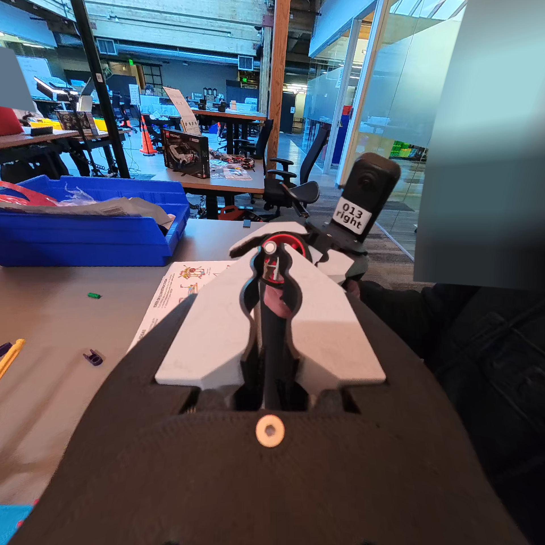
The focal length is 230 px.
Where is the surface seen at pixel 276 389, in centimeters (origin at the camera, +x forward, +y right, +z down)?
(23.9, 0.4, 12.2)

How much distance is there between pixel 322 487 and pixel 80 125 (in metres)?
3.358

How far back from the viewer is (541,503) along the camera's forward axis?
0.160 metres

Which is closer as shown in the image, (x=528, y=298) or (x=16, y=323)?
(x=528, y=298)

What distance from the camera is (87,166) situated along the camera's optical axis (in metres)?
2.683

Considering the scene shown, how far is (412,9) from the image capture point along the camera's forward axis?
8.044 feet

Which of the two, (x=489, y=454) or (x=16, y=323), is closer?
(x=489, y=454)

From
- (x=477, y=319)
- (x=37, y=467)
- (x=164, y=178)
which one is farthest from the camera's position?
(x=164, y=178)

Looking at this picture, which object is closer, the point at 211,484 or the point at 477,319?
the point at 211,484

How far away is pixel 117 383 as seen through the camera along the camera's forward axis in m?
0.062

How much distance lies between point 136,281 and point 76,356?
0.143m

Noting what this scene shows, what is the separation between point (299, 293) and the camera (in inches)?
3.72

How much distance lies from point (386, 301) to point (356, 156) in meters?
4.190

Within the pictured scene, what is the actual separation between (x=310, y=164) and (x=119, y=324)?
1.936 m

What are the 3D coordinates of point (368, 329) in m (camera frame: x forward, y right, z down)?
(0.078, 0.033, 0.019)

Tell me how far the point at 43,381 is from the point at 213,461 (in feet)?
1.038

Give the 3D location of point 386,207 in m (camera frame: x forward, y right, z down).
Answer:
(3.431, 1.706, -0.973)

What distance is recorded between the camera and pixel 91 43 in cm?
101.3

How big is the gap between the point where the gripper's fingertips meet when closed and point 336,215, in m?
0.150

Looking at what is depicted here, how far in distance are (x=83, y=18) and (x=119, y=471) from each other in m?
1.635

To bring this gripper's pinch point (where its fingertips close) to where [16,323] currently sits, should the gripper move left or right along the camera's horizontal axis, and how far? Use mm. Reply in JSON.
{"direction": "left", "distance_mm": 337}

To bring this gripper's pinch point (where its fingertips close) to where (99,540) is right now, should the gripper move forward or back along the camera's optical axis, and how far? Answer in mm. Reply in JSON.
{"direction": "back", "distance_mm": 115}

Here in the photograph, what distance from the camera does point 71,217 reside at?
1.127 ft

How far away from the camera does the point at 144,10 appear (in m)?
4.872

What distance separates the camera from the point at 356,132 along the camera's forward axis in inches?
142.35

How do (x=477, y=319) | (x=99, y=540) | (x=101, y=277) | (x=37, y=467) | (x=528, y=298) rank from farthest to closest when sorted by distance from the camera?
(x=101, y=277) → (x=477, y=319) → (x=528, y=298) → (x=37, y=467) → (x=99, y=540)

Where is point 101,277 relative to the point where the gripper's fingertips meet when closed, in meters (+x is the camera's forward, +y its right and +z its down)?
(0.236, -0.290, 0.024)
